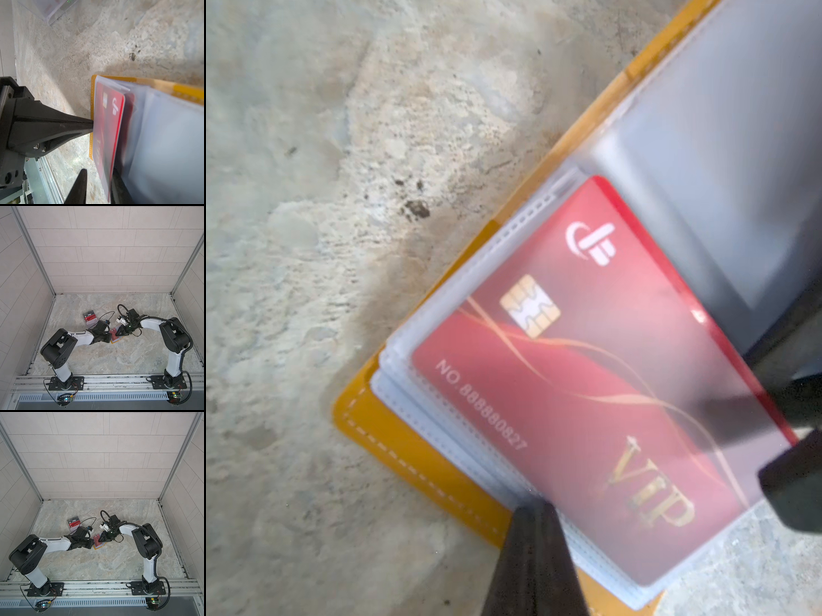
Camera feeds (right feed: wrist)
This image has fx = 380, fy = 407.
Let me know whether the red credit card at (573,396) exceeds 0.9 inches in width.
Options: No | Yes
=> Yes
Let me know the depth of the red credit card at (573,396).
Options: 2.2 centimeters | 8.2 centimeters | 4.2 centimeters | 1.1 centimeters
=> 8.2 centimeters
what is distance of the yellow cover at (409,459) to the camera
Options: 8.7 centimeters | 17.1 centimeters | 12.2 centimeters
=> 8.7 centimeters
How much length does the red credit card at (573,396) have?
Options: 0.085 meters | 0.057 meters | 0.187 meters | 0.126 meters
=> 0.085 meters
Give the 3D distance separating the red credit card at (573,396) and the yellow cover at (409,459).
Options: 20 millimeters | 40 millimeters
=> 40 millimeters
